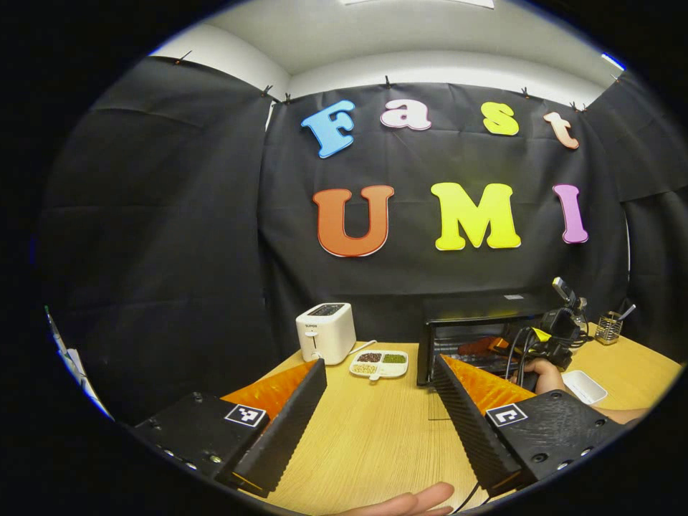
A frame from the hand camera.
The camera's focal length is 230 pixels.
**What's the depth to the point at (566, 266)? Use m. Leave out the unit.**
0.560

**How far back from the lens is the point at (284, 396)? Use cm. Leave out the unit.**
9.3

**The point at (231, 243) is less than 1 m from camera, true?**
yes

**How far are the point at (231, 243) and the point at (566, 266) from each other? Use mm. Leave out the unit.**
1244

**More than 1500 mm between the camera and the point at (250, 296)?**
no

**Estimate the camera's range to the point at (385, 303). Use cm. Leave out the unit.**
76.6

